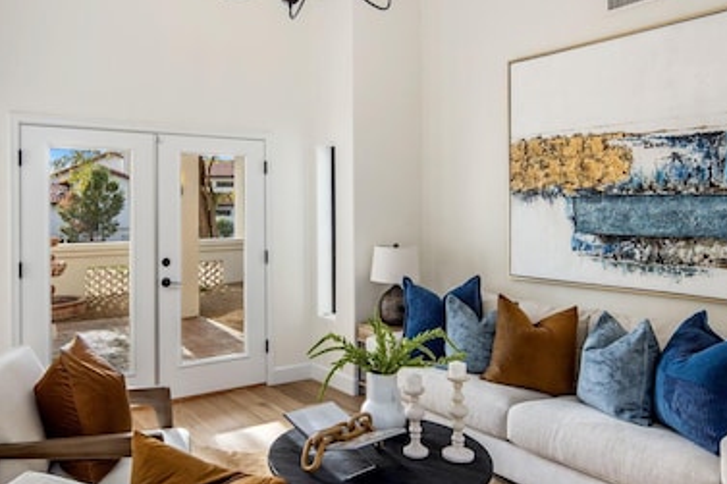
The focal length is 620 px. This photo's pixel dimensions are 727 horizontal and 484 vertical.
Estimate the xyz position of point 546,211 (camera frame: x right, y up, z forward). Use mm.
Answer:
(1180, 197, 4120)

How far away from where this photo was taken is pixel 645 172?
360cm

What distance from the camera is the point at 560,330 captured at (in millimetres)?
3414

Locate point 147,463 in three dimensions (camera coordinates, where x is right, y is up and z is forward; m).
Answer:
(-0.51, -0.53, 1.43)

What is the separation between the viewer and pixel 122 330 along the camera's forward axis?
4.35 meters

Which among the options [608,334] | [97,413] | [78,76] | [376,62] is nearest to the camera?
[97,413]

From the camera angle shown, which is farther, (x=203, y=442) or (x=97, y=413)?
(x=203, y=442)

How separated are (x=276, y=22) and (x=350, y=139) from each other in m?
1.17

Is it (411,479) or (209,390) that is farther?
(209,390)

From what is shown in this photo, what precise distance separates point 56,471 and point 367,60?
361 centimetres

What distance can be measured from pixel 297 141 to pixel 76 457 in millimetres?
3500

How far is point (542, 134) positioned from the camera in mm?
4154

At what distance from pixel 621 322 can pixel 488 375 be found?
2.54ft

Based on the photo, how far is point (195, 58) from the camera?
15.0 ft

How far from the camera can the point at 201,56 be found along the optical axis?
181 inches

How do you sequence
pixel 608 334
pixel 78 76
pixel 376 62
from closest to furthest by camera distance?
1. pixel 608 334
2. pixel 78 76
3. pixel 376 62

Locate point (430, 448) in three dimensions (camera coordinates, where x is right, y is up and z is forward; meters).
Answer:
(0.28, -0.85, 2.58)

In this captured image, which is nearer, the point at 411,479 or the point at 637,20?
the point at 411,479

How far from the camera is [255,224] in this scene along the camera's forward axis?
16.1ft

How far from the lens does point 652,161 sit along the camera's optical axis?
11.7 feet

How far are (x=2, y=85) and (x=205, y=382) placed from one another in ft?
8.19

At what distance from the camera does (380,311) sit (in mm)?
4658

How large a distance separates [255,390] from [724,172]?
346 centimetres
